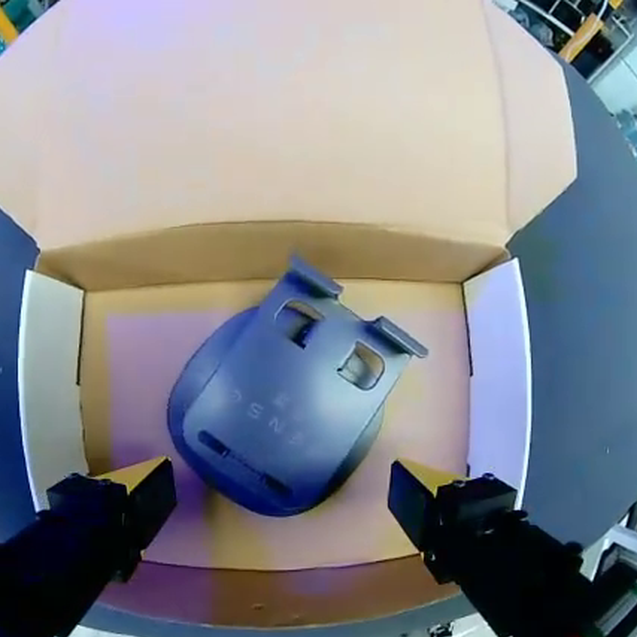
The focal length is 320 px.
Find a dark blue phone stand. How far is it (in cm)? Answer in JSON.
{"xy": [281, 405], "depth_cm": 10.5}
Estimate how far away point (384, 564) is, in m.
0.12
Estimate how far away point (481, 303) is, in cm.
11.5
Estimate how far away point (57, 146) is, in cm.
7.1
